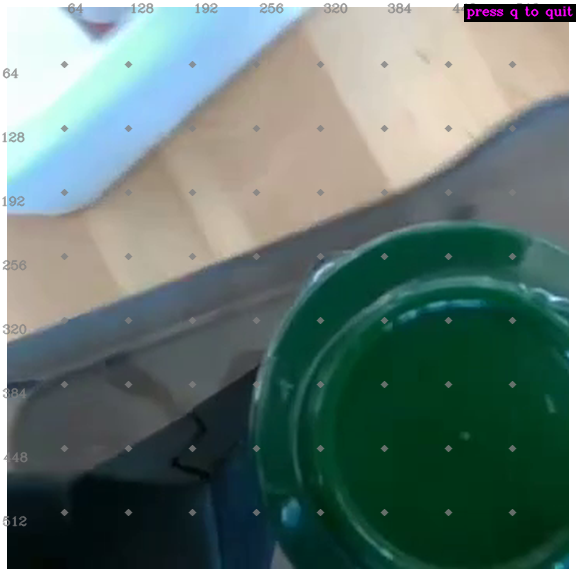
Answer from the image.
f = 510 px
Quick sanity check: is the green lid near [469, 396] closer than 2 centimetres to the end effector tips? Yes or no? No
